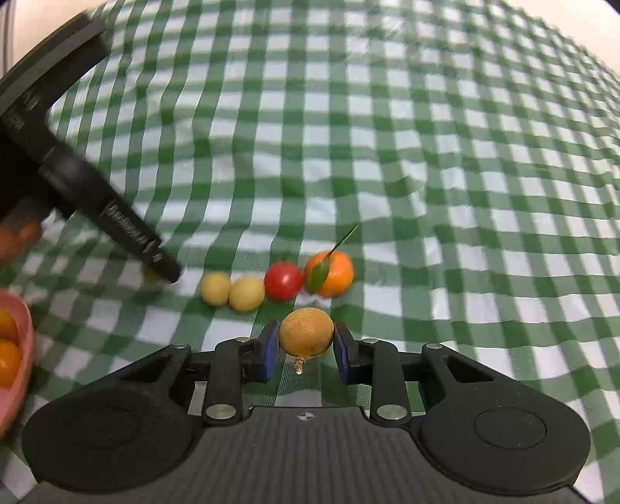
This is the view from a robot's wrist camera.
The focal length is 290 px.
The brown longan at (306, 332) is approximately 2.8 centimeters in width.
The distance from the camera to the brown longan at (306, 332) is 13.2 centimeters.
